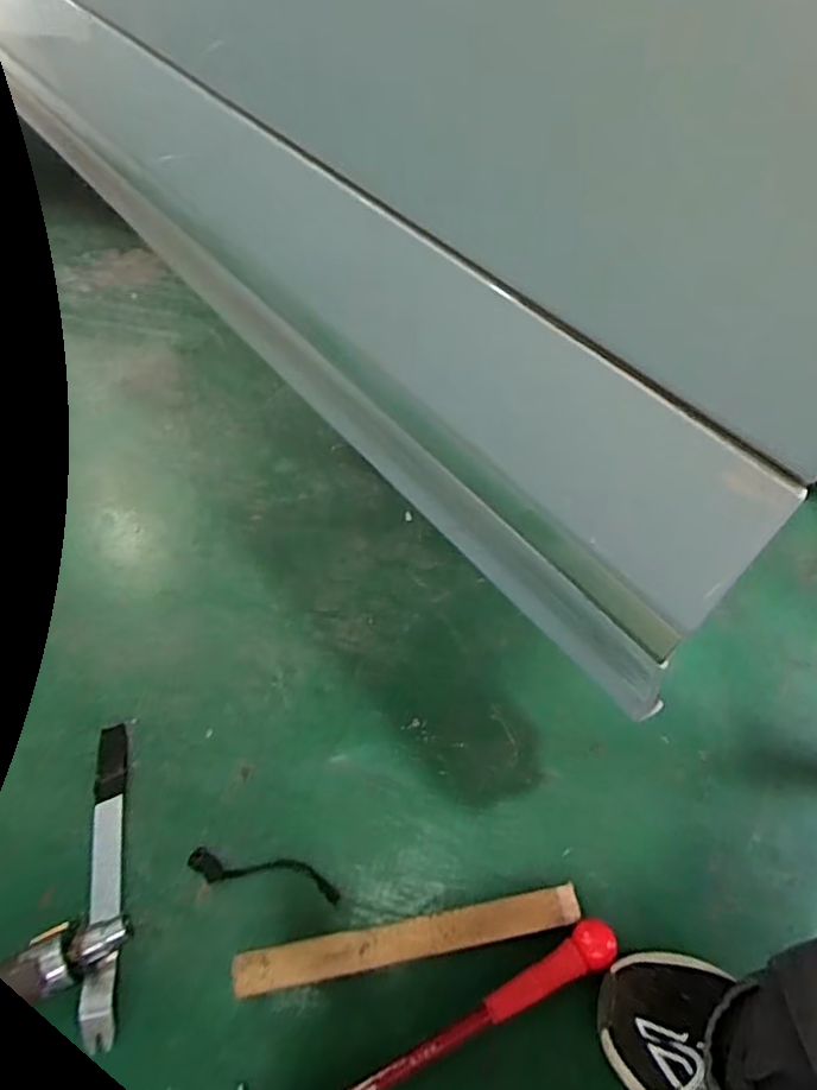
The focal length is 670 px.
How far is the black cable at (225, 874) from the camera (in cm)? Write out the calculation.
Edge pixels: (186, 865), (339, 890)
Physical size ≈ 13.2 cm
Size in pixels = √((339 - 186)² + (890 - 865)²) = 155 px
Distance = focal length × physical size / size in pixels = 670 × 13.2 / 155 = 57.1 cm
